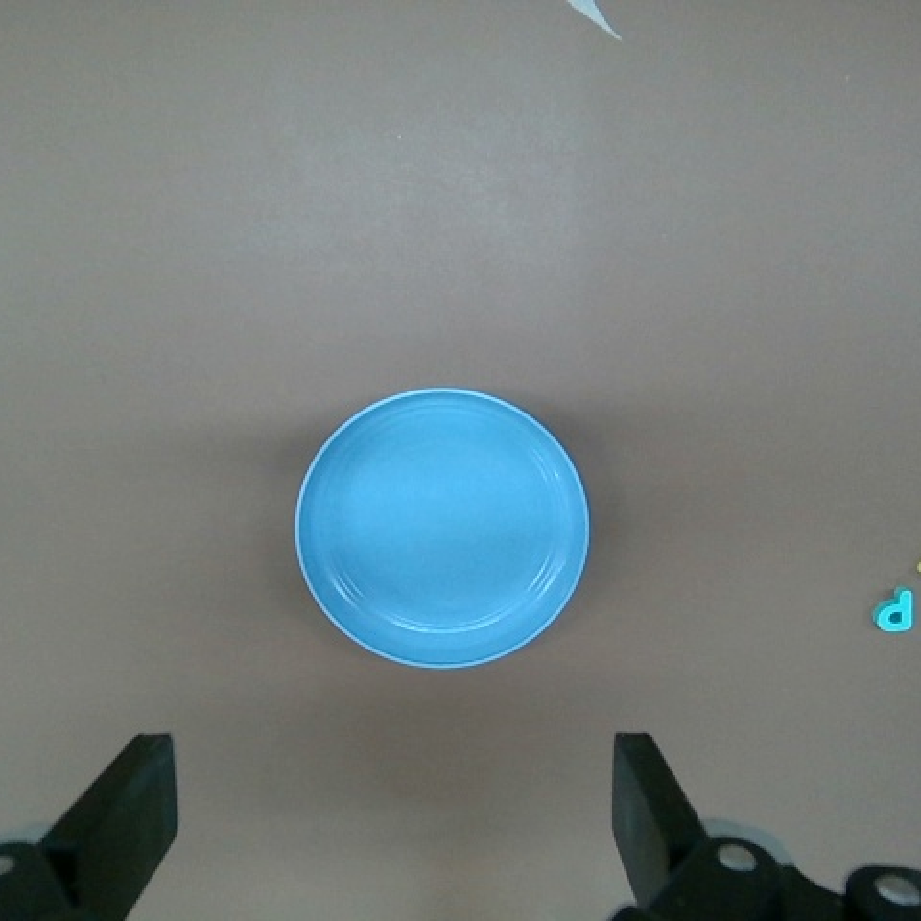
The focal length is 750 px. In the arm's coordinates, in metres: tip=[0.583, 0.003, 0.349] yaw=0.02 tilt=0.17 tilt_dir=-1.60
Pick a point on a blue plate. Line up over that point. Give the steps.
Blue plate: pixel (444, 522)
Spot straight below the gripper: (431, 430)
Error right in the picture ≈ 0.008 m
Error up in the picture ≈ -0.065 m
Picture right, in the arm's axes = (cos(yaw), sin(yaw)) = (cos(0.02), sin(0.02)) = (1.000, 0.020)
Picture up, in the arm's axes = (-sin(yaw), cos(yaw)) = (-0.020, 1.000)
Move = error right × picture right + error up × picture up = 0.008 × (1.000, 0.020) + (-0.065) × (-0.020, 1.000) = (0.009, -0.065) m
Goal = tip + move = (0.583, 0.003) + (0.009, -0.065) = (0.592, -0.062) m
Length of the move = √(0.009² + (-0.065)²) = 0.066 m
Lined up before the move (within 0.02 m)? 0.066 ≥ 0.02, so no
